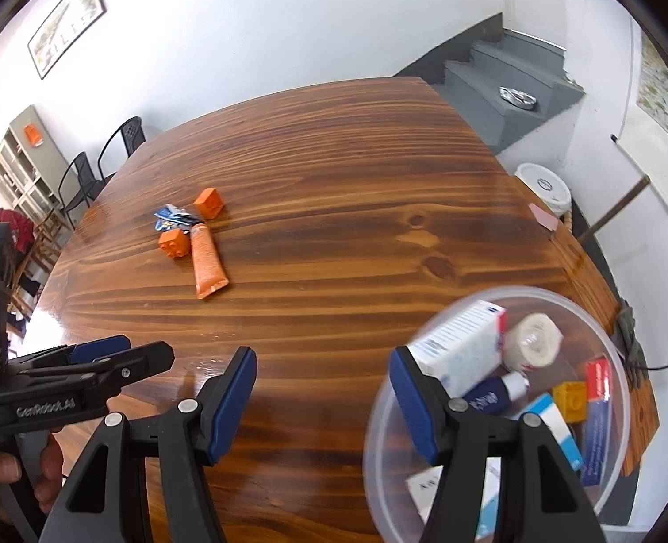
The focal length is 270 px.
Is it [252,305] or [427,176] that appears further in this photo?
[427,176]

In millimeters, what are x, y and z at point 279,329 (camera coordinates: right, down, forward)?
(-47, 50, 228)

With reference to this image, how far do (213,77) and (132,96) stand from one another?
78.8 centimetres

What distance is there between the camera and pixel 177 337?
0.238m

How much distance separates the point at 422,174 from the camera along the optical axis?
322 mm

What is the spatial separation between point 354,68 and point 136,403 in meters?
2.002

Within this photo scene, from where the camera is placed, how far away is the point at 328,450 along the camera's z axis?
163mm

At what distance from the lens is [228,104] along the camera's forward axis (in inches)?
64.94

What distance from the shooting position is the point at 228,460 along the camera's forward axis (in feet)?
0.538

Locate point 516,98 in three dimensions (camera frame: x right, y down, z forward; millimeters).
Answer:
(819, -776, 818)

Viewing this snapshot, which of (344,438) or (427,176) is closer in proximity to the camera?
(344,438)

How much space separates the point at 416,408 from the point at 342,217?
24.1cm

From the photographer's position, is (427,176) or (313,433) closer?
(313,433)

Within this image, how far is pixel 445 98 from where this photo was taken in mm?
1325

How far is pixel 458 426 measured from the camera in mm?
63

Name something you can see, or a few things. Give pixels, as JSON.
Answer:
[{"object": "clear round plastic container", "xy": [548, 378]}]

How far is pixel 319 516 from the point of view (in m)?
0.133

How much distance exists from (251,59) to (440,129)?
172.9cm
